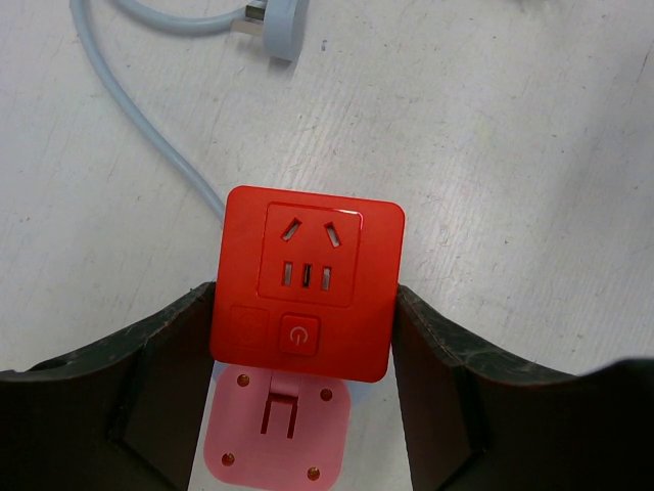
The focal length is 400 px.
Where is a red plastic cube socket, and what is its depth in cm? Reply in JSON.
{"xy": [310, 261], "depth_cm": 13.0}
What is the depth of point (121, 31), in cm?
23.4
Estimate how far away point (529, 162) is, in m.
0.24
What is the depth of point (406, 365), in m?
0.12
